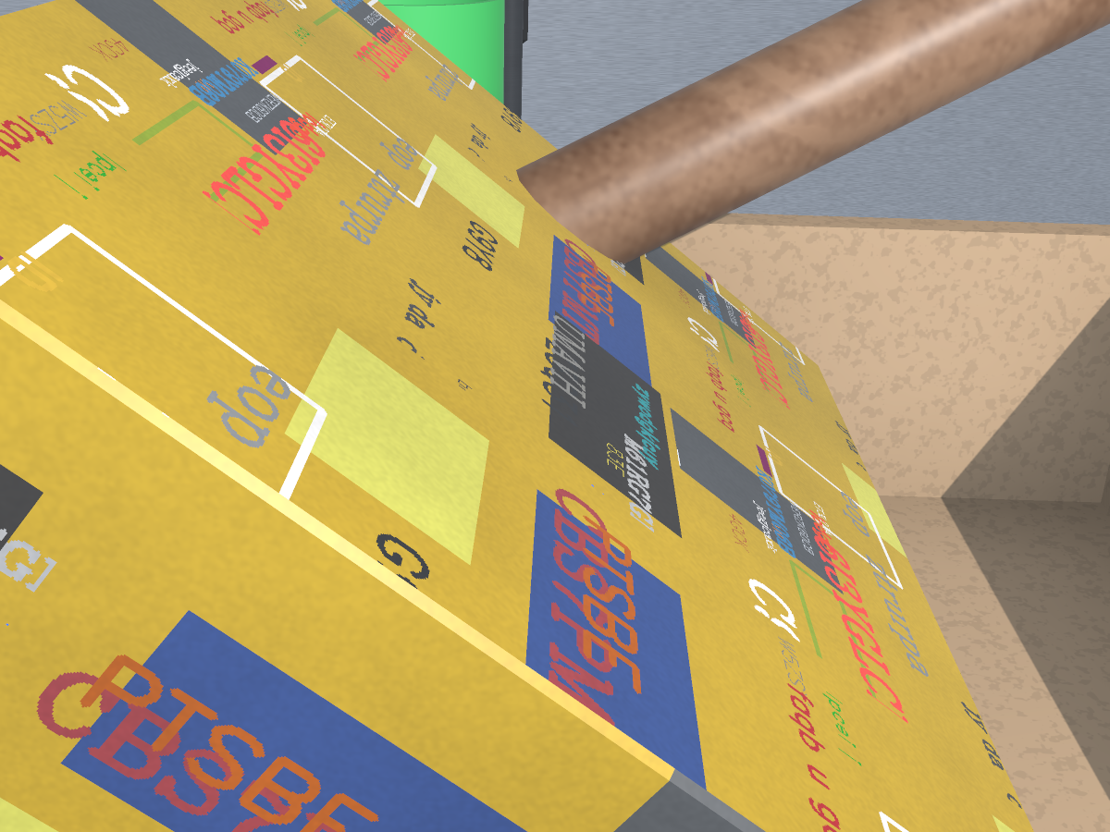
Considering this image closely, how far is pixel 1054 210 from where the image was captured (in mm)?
3120

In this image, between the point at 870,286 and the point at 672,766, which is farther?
the point at 870,286

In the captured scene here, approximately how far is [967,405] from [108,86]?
24.7cm

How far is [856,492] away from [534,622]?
13.1 centimetres

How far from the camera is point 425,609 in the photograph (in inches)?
3.97

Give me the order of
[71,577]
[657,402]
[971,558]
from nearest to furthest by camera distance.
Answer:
[71,577]
[657,402]
[971,558]

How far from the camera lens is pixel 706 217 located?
0.238 metres

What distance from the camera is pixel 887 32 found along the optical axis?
231mm

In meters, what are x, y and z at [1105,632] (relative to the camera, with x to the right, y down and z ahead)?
(0.120, 0.047, 0.280)

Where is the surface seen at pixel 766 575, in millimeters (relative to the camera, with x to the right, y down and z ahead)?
(27, 20, 161)

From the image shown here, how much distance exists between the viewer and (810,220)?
0.314 meters

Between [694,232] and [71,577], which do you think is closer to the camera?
[71,577]

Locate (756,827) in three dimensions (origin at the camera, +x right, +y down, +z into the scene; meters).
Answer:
(0.017, 0.035, 0.110)

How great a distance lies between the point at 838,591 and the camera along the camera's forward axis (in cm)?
17.7

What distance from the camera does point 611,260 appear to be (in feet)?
0.770

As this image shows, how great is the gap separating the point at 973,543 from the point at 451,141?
173 mm

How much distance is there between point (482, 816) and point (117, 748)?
0.031 m

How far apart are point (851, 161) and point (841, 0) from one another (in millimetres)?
363

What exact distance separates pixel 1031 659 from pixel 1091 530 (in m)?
0.068

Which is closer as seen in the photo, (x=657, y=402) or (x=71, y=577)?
(x=71, y=577)

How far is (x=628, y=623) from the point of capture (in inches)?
4.83

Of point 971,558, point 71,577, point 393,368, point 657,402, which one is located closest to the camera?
point 71,577

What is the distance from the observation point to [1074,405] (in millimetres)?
326
